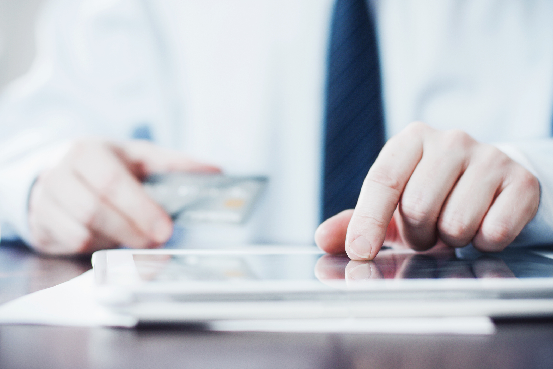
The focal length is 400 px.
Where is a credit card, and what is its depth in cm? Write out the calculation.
Position in the image: (206, 196)
Edges: (145, 190), (256, 198)
Span in the image = √((256 − 145)² + (198 − 190)²) = 111 px
True span ≈ 7.2 cm
Depth = focal length × true span / span in the image = 400 × 7.2 / 111 = 25.9 cm
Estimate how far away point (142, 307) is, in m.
0.105
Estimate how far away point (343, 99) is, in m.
0.294
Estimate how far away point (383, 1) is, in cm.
34.6
